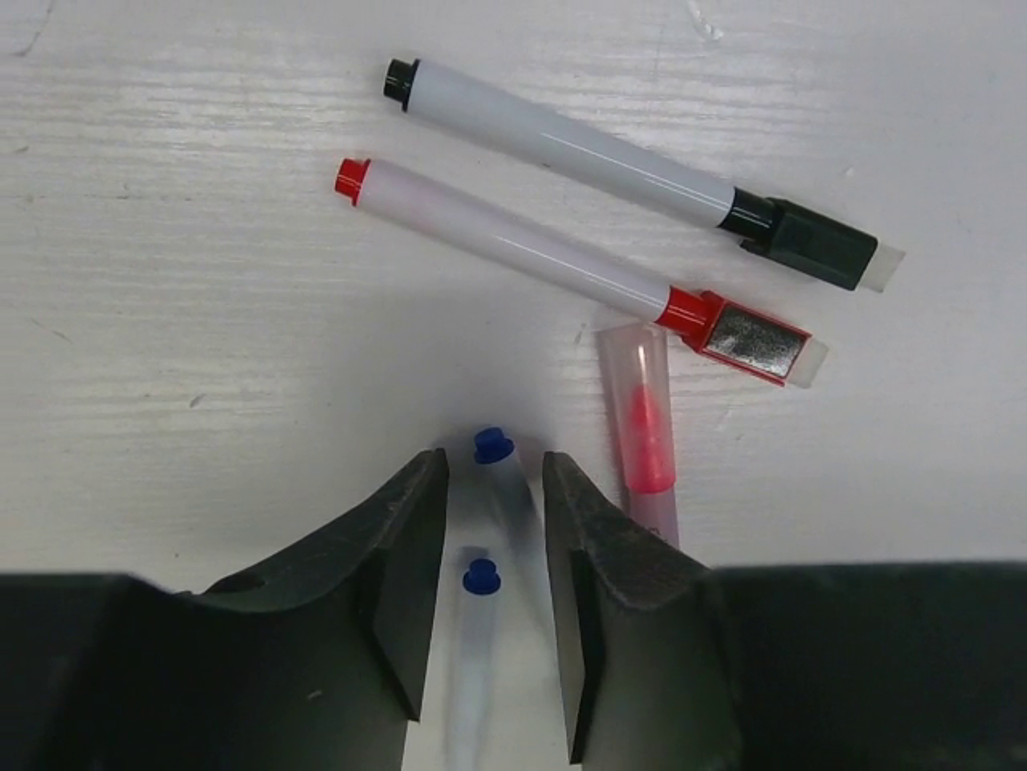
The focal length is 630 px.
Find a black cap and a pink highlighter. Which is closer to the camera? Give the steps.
Black cap: at (401, 73), depth ≈ 11.3 cm
Pink highlighter: at (633, 352), depth ≈ 14.5 cm
Depths: 11.3 < 14.5
Answer: black cap
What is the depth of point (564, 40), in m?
0.12
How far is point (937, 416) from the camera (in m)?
0.16
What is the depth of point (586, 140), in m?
0.12
